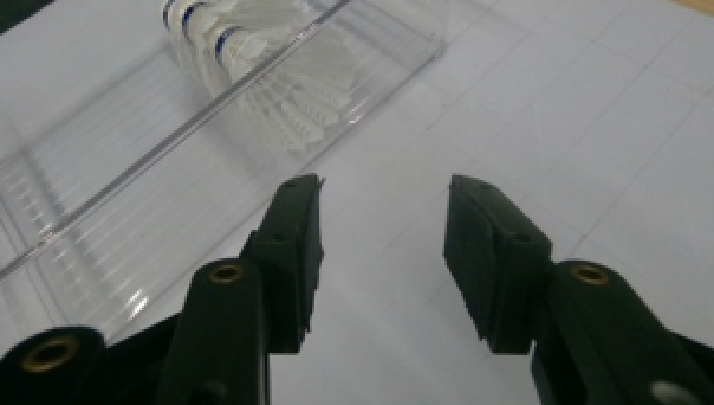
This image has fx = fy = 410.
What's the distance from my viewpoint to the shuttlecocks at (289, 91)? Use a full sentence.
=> The picture puts the shuttlecocks at (289, 91) at a depth of 232 mm.
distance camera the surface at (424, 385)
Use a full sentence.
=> The surface at (424, 385) appears at a camera distance of 162 mm.
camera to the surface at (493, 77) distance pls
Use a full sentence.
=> The depth of the surface at (493, 77) is 223 mm.
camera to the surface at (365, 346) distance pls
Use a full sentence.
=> In this image, the depth of the surface at (365, 346) is roughly 172 mm.
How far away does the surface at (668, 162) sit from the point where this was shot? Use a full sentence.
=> From where the picture was taken, the surface at (668, 162) is about 188 mm away.
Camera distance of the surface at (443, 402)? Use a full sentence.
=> As far as I can tell, the surface at (443, 402) is 159 mm from the camera.
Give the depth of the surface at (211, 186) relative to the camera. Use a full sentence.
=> The picture puts the surface at (211, 186) at a depth of 216 mm.
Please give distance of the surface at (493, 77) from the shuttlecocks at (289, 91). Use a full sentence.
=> The 3D distance between the surface at (493, 77) and the shuttlecocks at (289, 91) comes to 115 mm.
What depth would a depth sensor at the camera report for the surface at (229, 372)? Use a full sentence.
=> From the viewpoint of this photo, the surface at (229, 372) is 52 mm away.
